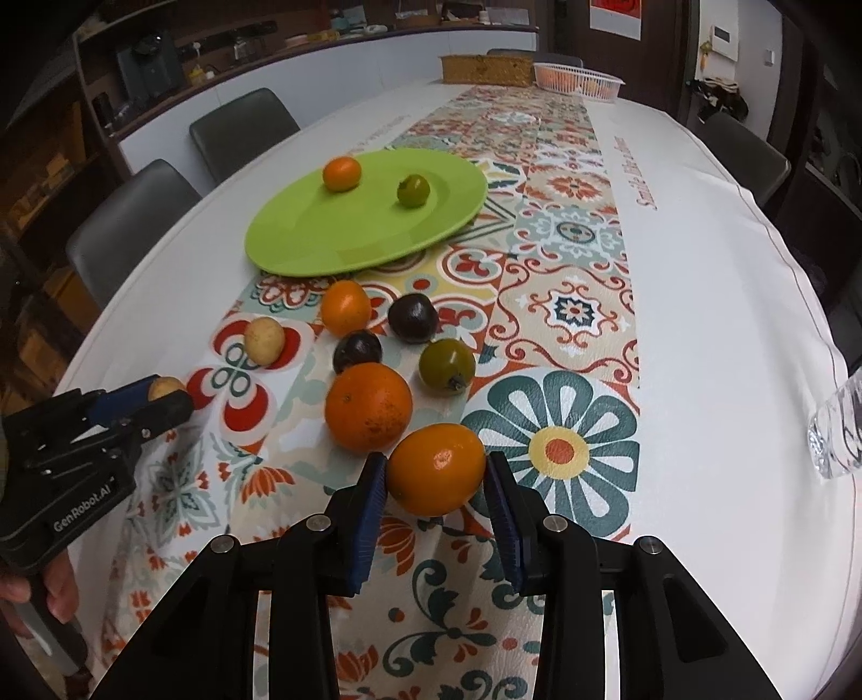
The width across the orange at <435, 470> works out to 1.4 inches.
Measured from the camera, the orange at <435, 470> is 4.2 inches away.
Comparing the tan round fruit at <264, 334> with the green plate, the nearer to the camera is the tan round fruit.
